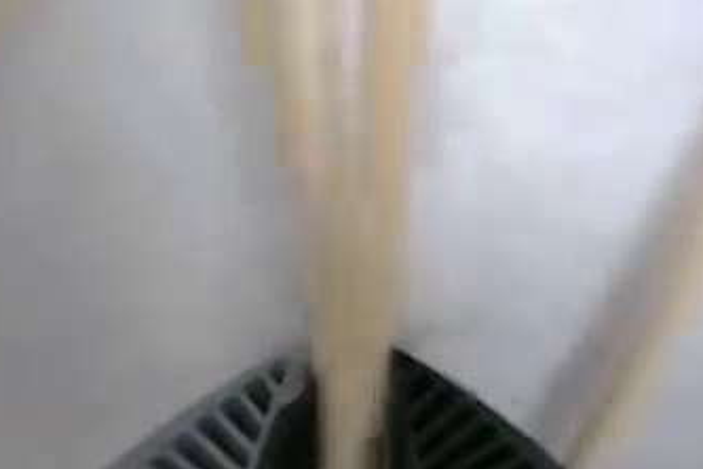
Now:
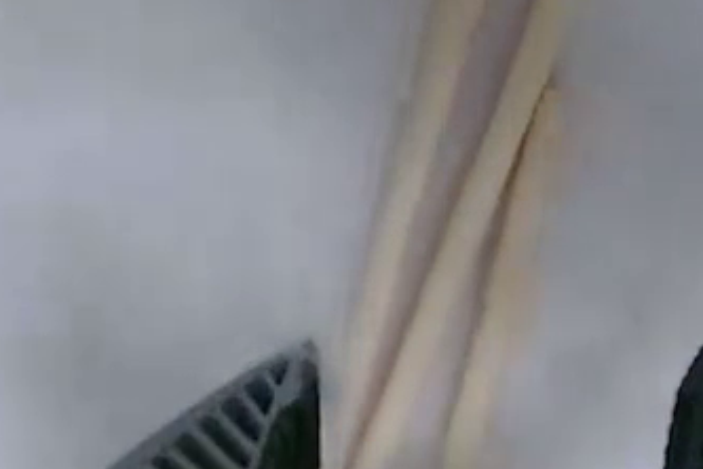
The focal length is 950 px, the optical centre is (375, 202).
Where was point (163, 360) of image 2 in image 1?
out of view
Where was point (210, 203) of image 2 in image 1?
out of view
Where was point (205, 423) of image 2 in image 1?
on the gripper
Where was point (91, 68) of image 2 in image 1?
out of view
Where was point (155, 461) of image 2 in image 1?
on the gripper
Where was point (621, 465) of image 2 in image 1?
out of view
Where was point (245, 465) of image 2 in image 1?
on the gripper
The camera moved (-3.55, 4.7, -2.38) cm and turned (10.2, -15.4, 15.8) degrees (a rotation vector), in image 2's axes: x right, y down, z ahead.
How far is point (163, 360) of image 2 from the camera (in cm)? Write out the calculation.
Same point in image 1: out of view, so can't triangulate
Estimated depth: about 16.8 cm
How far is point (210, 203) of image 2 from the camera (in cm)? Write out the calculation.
Same point in image 1: out of view, so can't triangulate
Estimated depth: about 15.8 cm
